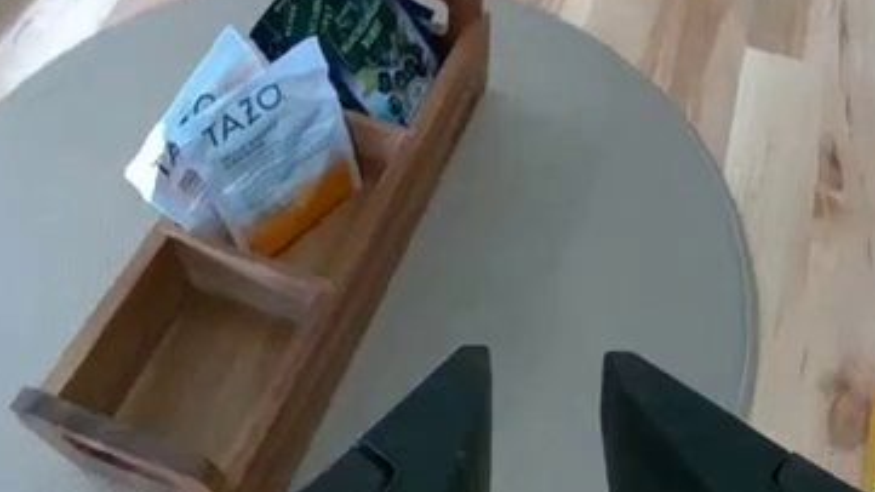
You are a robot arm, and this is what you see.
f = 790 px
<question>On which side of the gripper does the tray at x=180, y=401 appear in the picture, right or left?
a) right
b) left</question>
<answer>b) left</answer>
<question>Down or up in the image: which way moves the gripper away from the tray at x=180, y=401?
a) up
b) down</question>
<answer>a) up</answer>
